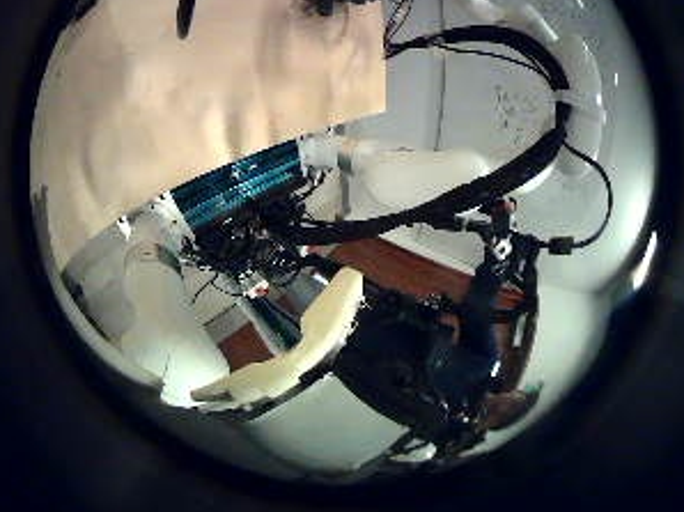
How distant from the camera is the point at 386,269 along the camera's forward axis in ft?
5.069

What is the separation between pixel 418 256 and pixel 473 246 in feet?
1.533

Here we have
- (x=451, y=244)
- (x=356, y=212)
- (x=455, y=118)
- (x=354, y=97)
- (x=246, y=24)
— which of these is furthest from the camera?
(x=356, y=212)

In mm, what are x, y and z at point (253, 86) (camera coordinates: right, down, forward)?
(-169, -274, 181)

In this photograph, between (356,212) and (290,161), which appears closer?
(290,161)

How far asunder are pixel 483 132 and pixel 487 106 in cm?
15.4

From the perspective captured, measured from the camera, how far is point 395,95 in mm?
748

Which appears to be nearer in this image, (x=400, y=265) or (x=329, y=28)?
(x=329, y=28)

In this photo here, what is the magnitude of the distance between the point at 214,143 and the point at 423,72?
1156 millimetres

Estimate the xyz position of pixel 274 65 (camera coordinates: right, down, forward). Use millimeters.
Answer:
(-139, -329, 172)

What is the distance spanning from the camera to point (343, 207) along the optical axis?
1.904 m

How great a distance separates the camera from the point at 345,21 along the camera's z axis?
15.9 centimetres

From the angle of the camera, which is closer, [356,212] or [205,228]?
[205,228]

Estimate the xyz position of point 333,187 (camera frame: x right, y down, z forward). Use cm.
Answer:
(-8.1, -64.9, 160.2)

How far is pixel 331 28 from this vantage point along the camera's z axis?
6.35 inches

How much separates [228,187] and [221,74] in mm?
235

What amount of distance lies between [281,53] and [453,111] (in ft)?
3.358

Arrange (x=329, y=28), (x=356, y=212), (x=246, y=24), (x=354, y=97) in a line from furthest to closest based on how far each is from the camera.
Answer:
(x=356, y=212)
(x=354, y=97)
(x=329, y=28)
(x=246, y=24)

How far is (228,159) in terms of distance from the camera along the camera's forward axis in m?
0.248

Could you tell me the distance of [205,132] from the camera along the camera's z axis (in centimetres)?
18.7

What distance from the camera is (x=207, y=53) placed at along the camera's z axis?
0.092 metres

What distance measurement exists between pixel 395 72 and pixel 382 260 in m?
1.489

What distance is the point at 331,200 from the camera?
1696 mm
